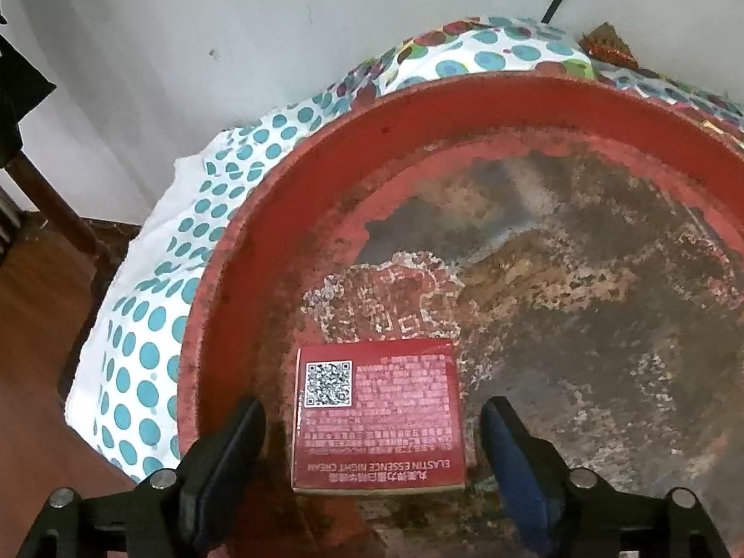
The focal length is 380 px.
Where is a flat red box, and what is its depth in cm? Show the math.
Position in the image: (378, 417)
Opposite edges: (292, 420), (460, 414)
Size in pixels = √((460 − 292)² + (420 − 414)²) = 168 px
Real size ≈ 4.4 cm
Distance = focal length × real size ÷ size in pixels = 380 × 4.4 ÷ 168 = 10.0 cm
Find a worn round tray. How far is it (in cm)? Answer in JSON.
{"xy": [528, 101], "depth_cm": 20.0}
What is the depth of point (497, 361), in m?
0.143
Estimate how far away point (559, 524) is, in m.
0.062
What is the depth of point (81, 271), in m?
1.157
